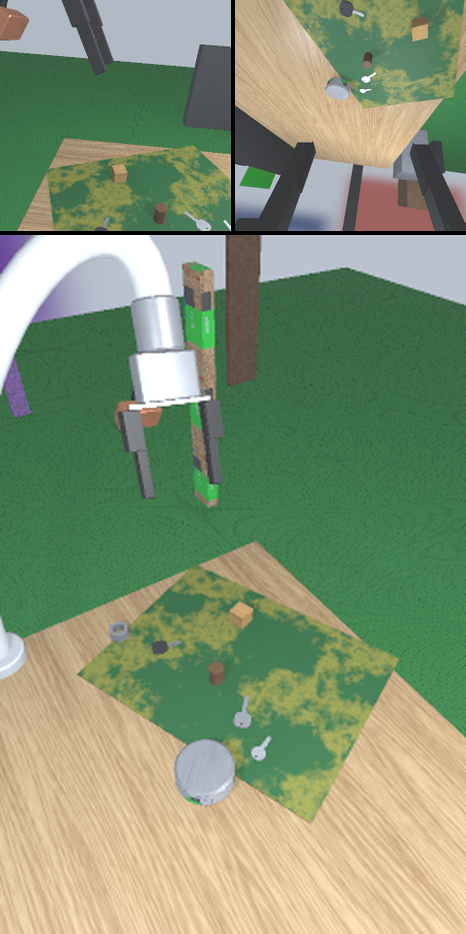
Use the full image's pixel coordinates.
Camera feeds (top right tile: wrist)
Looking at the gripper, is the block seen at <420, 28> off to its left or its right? Right.
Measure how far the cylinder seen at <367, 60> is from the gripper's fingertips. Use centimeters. 28.7 centimeters.
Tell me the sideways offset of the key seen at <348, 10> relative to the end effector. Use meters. Left 0.032 meters.
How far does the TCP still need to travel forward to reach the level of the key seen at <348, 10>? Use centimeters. 27.7 centimeters.
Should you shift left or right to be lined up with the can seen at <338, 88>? Left.
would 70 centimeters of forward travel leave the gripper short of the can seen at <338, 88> No.
